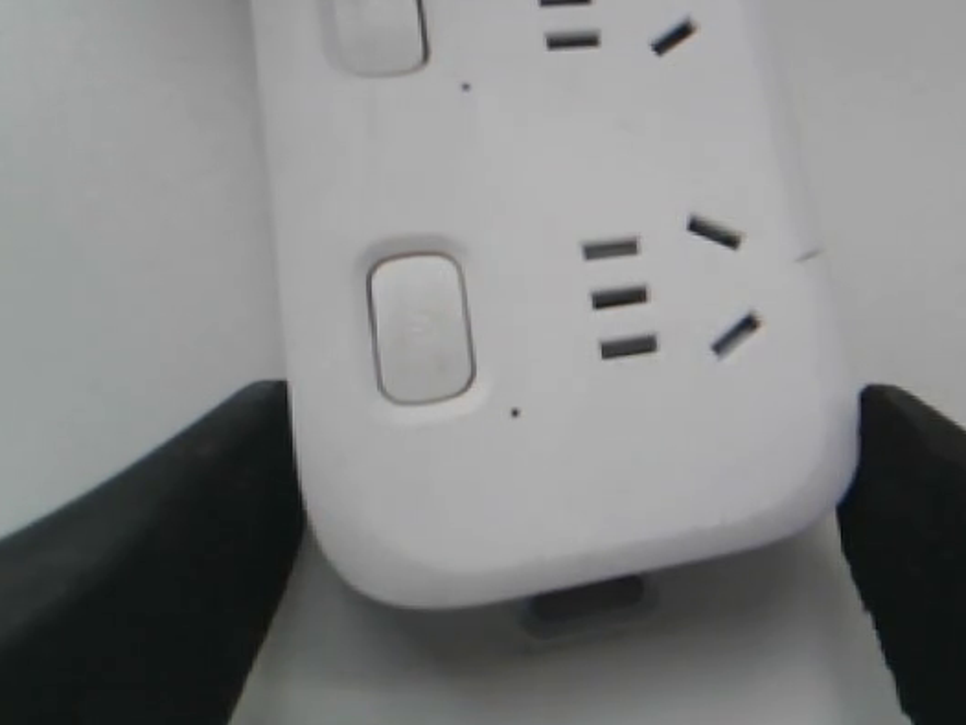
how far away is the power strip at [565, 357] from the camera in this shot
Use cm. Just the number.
10.0
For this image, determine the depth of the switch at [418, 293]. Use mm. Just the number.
99
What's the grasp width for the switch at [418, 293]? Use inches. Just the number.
0.4
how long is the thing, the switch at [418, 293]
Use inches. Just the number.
0.6
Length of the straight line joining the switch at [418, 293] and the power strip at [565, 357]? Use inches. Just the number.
0.7
